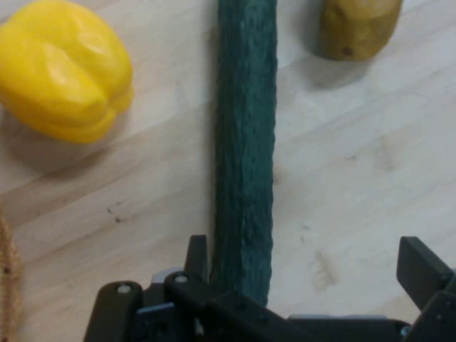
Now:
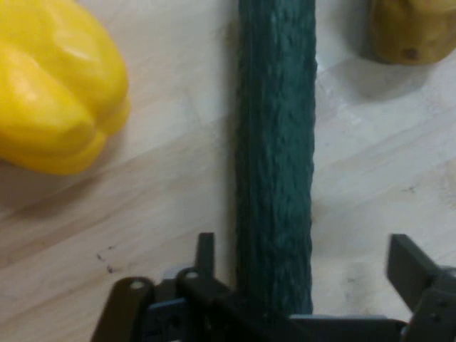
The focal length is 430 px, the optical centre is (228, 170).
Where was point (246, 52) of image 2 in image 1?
[223, 50]
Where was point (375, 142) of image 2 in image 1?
[325, 121]
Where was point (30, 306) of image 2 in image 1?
[55, 248]
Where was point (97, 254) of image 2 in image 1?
[107, 208]
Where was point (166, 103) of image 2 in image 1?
[162, 91]
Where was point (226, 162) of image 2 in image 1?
[208, 137]
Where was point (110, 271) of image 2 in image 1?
[118, 221]
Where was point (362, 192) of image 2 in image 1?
[314, 159]
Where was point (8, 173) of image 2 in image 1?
[38, 145]
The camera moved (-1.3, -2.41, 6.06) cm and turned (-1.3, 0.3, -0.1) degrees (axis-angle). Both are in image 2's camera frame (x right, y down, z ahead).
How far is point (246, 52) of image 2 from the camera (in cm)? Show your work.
In image 1: (223, 50)
Lens distortion: small
Without the rotation = (223, 50) rotated by (1.3, -0.3, 0.1) degrees = (221, 39)
Parallax in x = 221 - 246 = -25 px
Pixels from centre = 221 - 228 = -7 px
Depth = (focal length × move right - pixels from centre × move ahead) / parallax = (430 × (-1.3) - (-7) × 6.06) / (-25) = (-559 - (-42.42)) / (-25) = -516.58 / (-25) = 20.7 cm
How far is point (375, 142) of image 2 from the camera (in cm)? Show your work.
In image 1: (325, 121)
Lens distortion: small
Without the rotation = (325, 121) rotated by (1.3, -0.3, 0.1) degrees = (323, 111)
Parallax in x = 323 - 375 = -52 px
Pixels from centre = 323 - 228 = 95 px
Depth = (focal length × move right - pixels from centre × move ahead) / parallax = (430 × (-1.3) - 95 × 6.06) / (-52) = (-559 - 575.7) / (-52) = -1134.7 / (-52) = 21.8 cm
